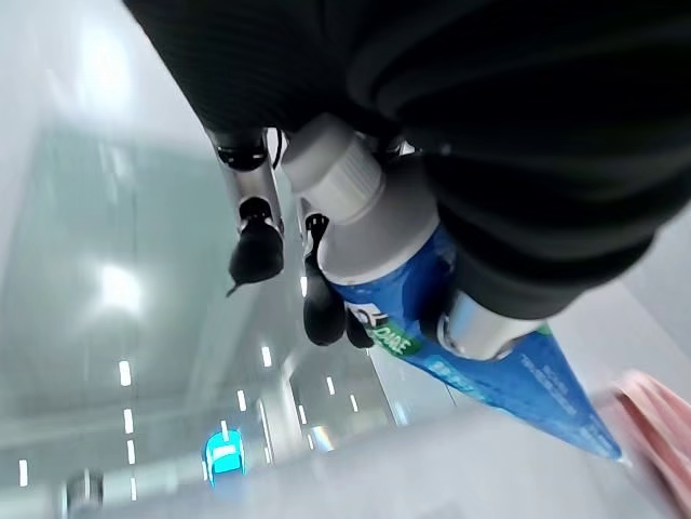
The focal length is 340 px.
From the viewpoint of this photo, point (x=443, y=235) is 9.5 cm away.
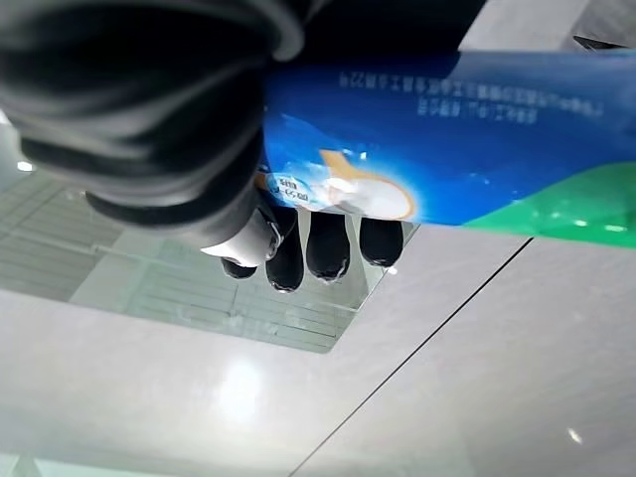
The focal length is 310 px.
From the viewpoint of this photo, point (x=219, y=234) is 9.2 cm away.
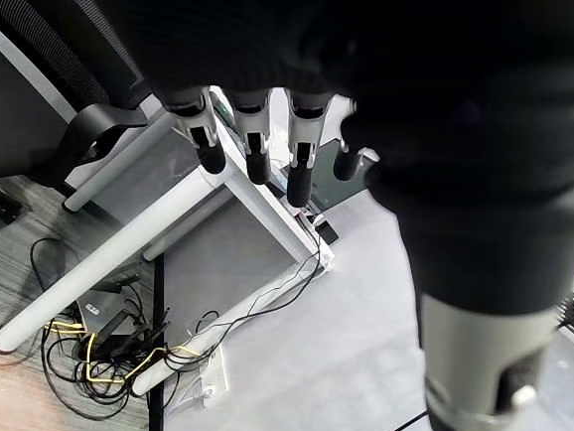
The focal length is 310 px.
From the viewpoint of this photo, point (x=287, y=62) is 6.7 cm away.
